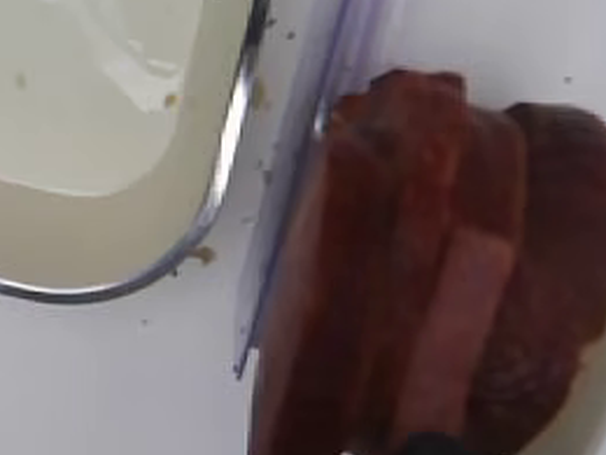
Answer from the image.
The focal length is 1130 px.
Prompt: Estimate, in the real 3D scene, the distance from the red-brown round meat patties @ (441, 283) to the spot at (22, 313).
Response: 105 millimeters

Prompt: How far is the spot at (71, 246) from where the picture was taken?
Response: 208 millimeters

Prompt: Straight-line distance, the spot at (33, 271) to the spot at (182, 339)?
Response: 43 millimeters

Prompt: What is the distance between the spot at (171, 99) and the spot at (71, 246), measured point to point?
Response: 33 millimeters

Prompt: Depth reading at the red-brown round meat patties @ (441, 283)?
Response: 159 millimeters

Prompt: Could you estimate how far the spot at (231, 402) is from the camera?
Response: 239 millimeters

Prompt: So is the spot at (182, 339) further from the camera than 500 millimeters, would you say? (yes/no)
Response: No

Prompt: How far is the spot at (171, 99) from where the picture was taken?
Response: 210 millimeters

